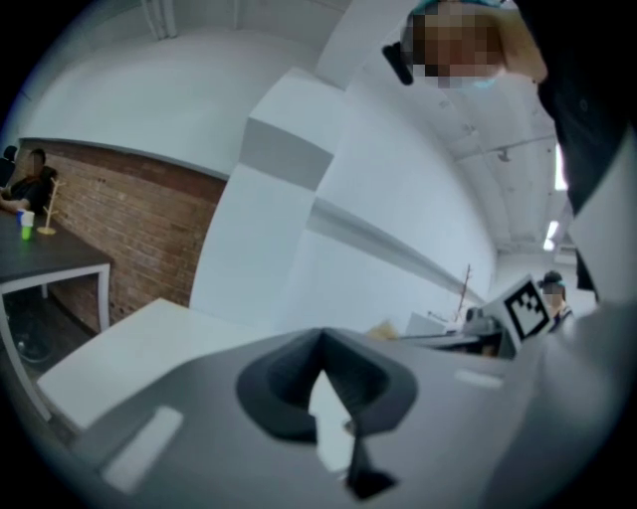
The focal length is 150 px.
pixel <412, 141> depth value: 1128 mm
measured depth of pixel <282, 322>: 883 mm
pixel <260, 283> depth estimate: 657 mm
pixel <419, 178> distance from lens: 1137 mm
pixel <383, 256> compared to pixel <301, 213>, nearer: pixel <301, 213>
measured depth of pixel <296, 195>: 704 mm
